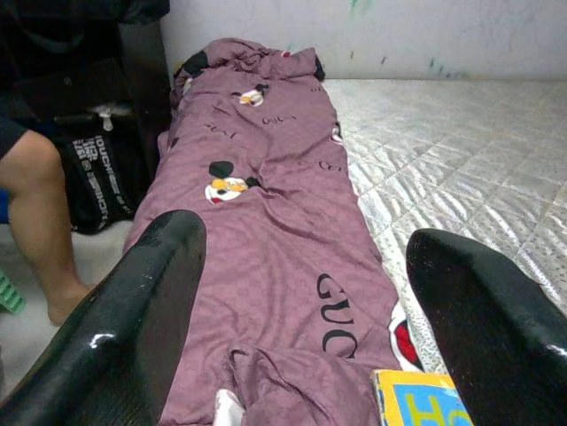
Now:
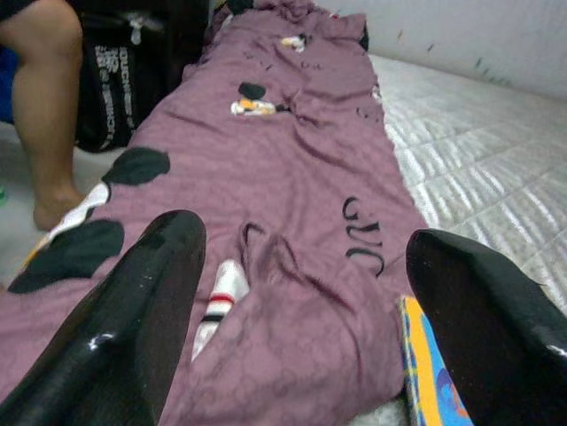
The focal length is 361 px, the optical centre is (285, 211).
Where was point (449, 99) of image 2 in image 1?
[409, 114]
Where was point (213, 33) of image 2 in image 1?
[177, 98]
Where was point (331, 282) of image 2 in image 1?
[309, 387]
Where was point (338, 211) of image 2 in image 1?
[313, 290]
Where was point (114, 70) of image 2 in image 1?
[95, 158]
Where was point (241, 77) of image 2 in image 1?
[209, 154]
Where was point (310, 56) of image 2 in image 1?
[269, 108]
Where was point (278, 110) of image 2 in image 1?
[248, 184]
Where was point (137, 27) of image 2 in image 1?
[107, 116]
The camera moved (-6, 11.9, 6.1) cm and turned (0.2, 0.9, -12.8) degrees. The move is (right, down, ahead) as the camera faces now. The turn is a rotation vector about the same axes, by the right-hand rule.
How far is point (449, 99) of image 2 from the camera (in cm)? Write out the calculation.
Same point in image 1: (409, 114)
Lens distortion: small
Corrected for the turn = (409, 114) rotated by (-0.2, -0.9, 12.8) degrees = (421, 145)
Disparity in y = 145 - 99 = 46 px
Pixels from centre = 145 - 211 = -66 px
Depth = (focal length × move down - pixels from centre × move ahead) / disparity = (361 × 11.9 - (-66) × 6.1) / 46 = (4295.9 - (-402.6)) / 46 = 4698.5 / 46 = 102.1 cm
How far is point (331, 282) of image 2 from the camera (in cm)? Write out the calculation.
Same point in image 1: (309, 387)
Lens distortion: small
Corrected for the turn = (309, 387) rotated by (-0.2, -0.9, 12.8) degrees = (264, 389)
Disparity in y = 389 - 282 = 107 px
Pixels from centre = 389 - 211 = 178 px
Depth = (focal length × move down - pixels from centre × move ahead) / disparity = (361 × 11.9 - 178 × 6.1) / 107 = (4295.9 - 1085.8) / 107 = 3210.1 / 107 = 30.0 cm
